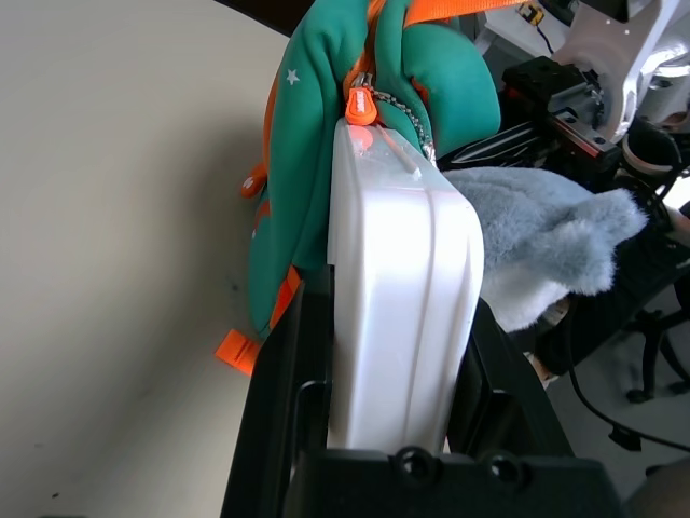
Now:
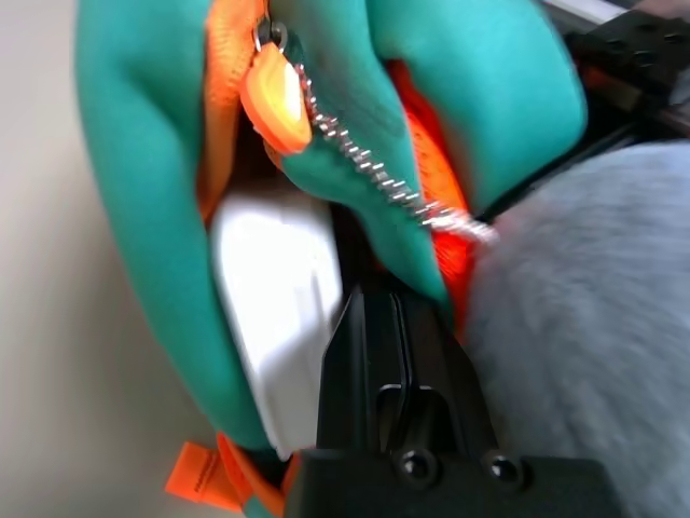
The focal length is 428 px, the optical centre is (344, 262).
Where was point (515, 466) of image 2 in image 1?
on the gripper
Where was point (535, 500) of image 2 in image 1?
on the gripper
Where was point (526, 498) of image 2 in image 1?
on the gripper
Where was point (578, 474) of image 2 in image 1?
on the gripper
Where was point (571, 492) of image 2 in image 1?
on the gripper
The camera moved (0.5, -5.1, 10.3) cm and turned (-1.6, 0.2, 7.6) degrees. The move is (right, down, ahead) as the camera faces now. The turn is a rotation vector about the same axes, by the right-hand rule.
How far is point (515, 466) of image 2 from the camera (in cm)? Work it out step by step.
In image 1: it moves with the camera, so can't triangulate
Estimated depth ~ 6.4 cm
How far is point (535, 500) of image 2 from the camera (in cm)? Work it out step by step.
In image 1: it moves with the camera, so can't triangulate
Estimated depth ~ 6.0 cm
